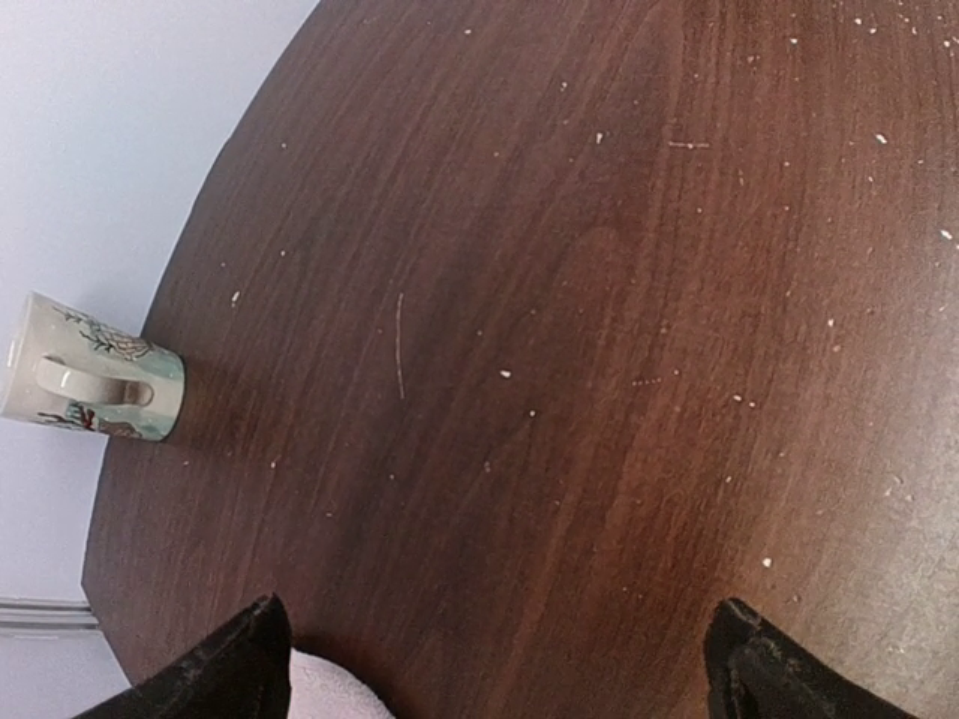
**Are the gripper fingertips closer than 70 millimeters to the pink towel at [327, 692]?**
Nope.

